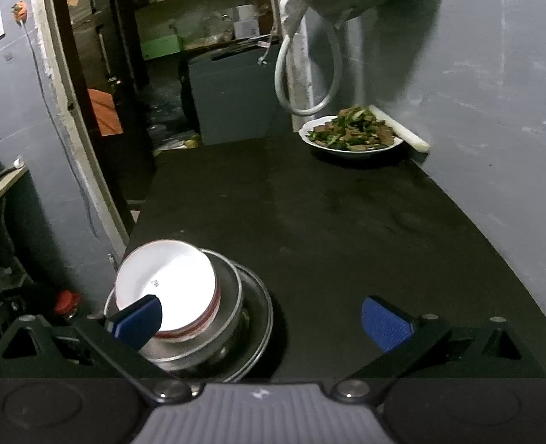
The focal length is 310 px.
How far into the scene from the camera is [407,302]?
11.70 inches

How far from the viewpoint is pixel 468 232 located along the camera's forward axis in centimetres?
36.5

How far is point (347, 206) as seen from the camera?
444 mm

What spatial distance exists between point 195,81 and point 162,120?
651 millimetres

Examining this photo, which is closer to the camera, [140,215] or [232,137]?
[140,215]

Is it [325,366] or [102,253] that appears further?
[102,253]

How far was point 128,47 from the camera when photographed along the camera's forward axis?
1559 mm

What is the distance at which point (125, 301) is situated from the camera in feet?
0.78

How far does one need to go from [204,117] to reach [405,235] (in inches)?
43.10

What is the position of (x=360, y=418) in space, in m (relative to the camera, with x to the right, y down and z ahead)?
(0.016, 0.034, 0.046)

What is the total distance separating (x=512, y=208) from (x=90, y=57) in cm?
188.5

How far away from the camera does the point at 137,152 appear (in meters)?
1.69

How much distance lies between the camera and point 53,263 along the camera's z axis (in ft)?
3.64

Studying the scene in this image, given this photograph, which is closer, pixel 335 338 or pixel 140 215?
pixel 335 338

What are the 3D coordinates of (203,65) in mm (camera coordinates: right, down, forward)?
(-273, -623, 1117)

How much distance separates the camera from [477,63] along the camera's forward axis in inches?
11.69

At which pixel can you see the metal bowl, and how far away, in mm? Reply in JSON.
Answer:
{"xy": [231, 301], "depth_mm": 259}

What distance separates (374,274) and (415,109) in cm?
33.2
